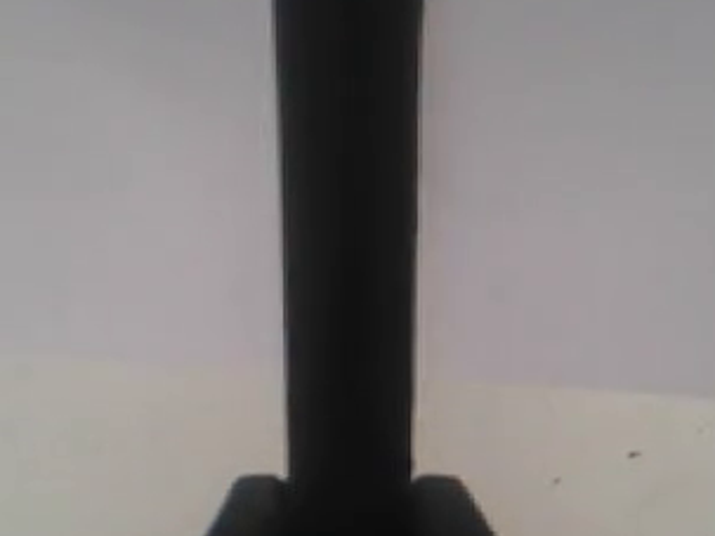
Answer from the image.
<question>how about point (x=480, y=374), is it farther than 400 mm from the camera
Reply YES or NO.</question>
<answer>NO</answer>
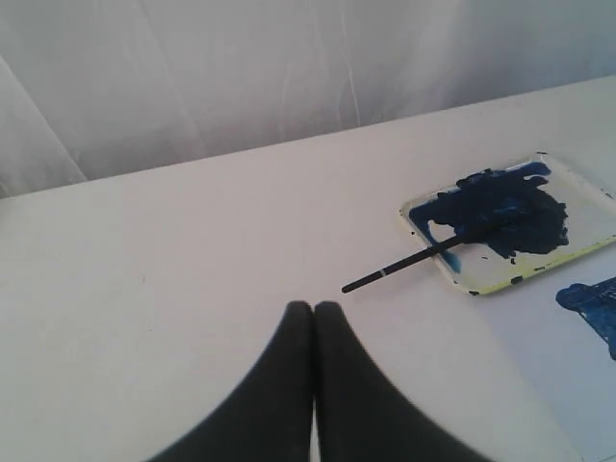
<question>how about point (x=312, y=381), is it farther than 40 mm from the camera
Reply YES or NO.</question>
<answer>YES</answer>
